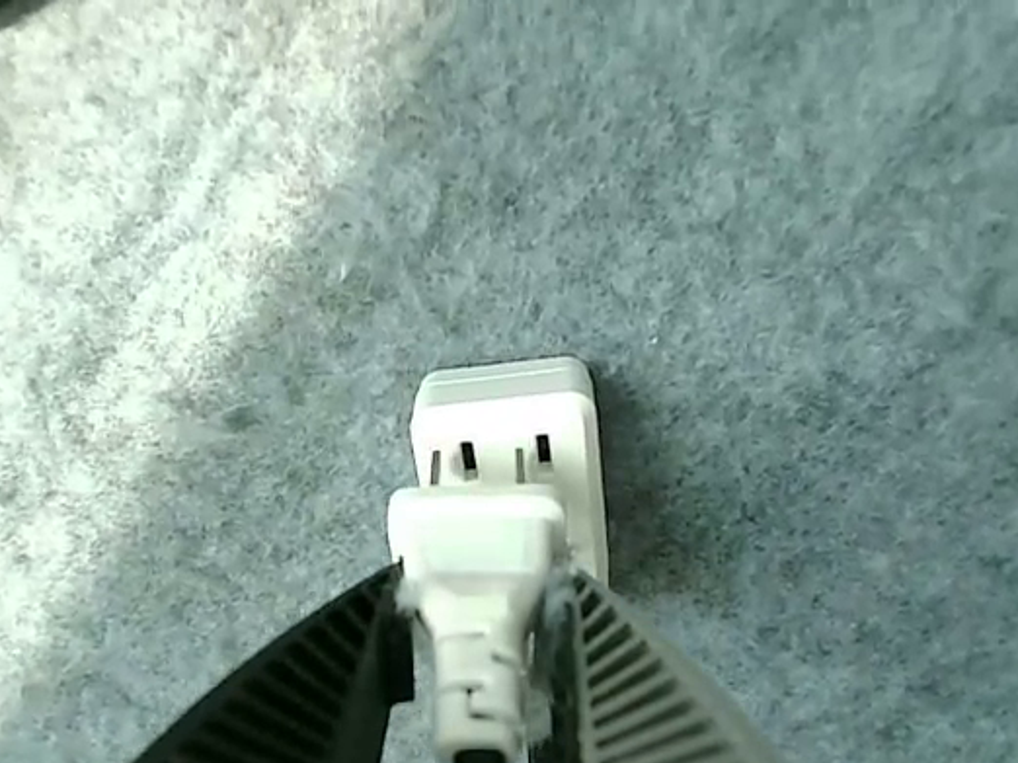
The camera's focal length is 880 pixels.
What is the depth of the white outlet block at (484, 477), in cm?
14.3
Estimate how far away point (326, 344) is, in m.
0.15
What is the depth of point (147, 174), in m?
0.14
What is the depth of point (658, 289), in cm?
14.8
